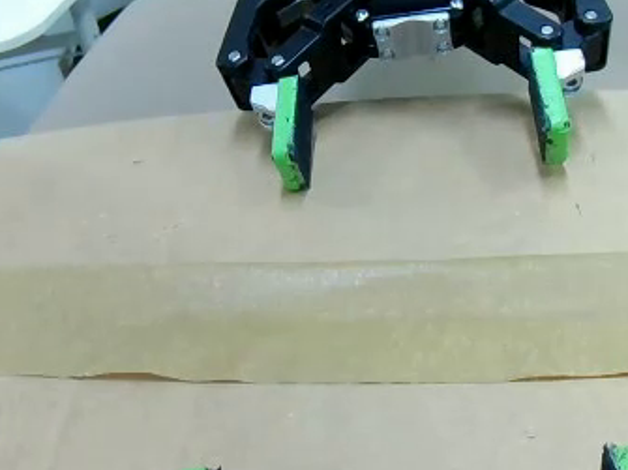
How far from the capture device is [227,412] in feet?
0.567

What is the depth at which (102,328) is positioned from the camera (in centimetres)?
20.5

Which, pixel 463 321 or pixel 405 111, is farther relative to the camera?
pixel 405 111

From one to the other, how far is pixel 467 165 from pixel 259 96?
8.2 centimetres

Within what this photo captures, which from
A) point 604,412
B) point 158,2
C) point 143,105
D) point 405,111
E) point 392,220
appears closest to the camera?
point 604,412

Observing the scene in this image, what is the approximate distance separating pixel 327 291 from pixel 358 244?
23mm

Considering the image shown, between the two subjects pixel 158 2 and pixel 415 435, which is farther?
pixel 158 2

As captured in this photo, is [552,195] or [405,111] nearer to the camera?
[552,195]

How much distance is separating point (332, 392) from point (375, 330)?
2.7 centimetres

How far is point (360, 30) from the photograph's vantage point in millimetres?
264

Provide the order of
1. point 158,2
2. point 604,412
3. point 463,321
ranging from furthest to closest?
point 158,2 → point 463,321 → point 604,412

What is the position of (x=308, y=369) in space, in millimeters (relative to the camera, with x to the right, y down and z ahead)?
(-2, 36, 182)

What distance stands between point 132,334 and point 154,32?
1.653 ft

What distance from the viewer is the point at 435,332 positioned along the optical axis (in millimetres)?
189

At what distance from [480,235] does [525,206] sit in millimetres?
21

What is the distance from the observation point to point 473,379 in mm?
169

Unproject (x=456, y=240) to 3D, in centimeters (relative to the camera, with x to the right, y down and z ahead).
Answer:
(4.6, 0.2, 21.7)

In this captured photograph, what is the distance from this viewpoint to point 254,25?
26.6 centimetres

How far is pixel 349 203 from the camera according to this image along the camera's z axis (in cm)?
23.8

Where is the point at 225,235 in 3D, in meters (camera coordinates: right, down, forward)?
(-0.031, 0.000, 0.236)

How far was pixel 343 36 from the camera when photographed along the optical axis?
267 millimetres

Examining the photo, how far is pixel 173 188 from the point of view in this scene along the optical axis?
262 millimetres
